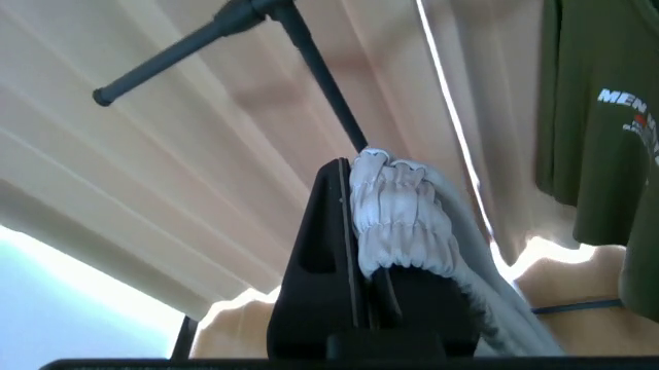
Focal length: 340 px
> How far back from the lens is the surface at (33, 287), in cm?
107.3
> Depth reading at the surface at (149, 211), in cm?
100.1
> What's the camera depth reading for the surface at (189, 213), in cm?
102.0
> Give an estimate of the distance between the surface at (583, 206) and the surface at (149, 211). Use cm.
107.1
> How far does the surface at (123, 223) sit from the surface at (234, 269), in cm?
42.8
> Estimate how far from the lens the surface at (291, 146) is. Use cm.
81.1
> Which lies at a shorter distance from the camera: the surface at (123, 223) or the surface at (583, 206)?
surface at (583, 206)
